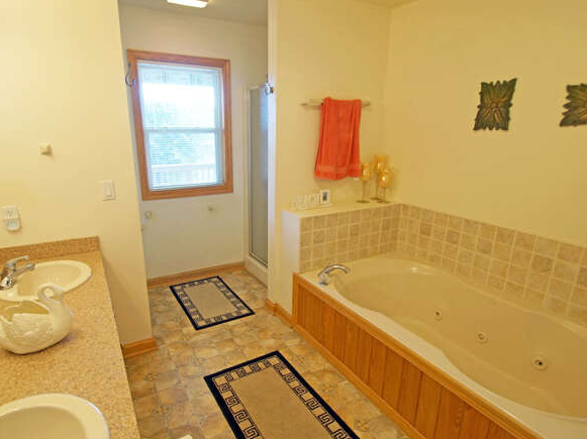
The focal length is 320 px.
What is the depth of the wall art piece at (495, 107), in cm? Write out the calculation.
Endpoints: (499, 80), (491, 131)
True size ≈ 34.3 cm
Size in the image = √((499 − 491)² + (131 − 80)²) = 52 px
Distance from the camera = focal length × true size / size in the image = 320 × 34.3 / 52 = 211.1 cm
